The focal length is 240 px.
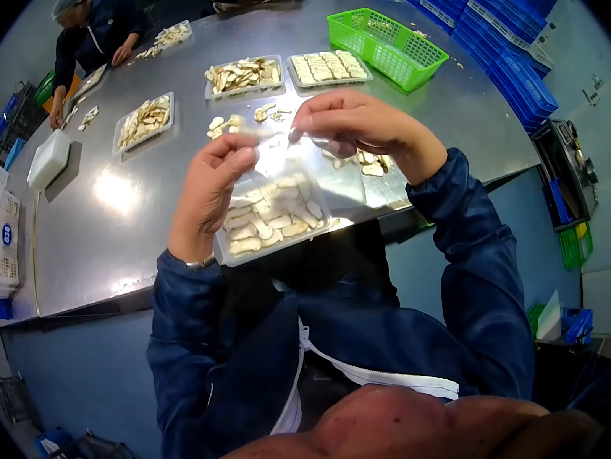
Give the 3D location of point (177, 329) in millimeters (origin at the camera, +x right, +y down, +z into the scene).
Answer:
(-175, 136, 265)

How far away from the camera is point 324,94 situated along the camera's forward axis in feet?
0.716

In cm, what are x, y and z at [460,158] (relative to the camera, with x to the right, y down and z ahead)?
(18.7, -8.6, 22.8)

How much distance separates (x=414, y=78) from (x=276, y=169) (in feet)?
1.500

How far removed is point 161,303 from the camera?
26.0cm

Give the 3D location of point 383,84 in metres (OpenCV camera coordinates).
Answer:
(0.218, -0.408, 0.546)

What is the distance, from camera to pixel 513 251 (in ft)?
0.740

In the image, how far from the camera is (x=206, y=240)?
276mm

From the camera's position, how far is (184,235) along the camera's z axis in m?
0.252

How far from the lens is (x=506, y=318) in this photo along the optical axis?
0.165 meters

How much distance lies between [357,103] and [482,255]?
231mm

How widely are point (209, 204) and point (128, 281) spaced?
374 millimetres

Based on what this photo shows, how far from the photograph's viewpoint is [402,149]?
0.241m

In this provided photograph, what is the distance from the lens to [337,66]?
516 millimetres

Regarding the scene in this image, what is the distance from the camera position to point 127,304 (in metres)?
0.859

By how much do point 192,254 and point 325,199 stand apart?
260 millimetres
